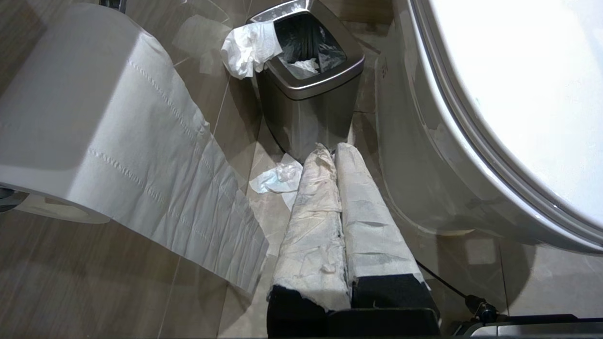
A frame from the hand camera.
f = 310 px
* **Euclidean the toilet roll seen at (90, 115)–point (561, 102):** 0.436m
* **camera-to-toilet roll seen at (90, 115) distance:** 0.146m
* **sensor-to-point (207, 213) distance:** 0.288m
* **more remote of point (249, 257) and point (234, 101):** Point (234, 101)
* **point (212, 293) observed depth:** 0.608m
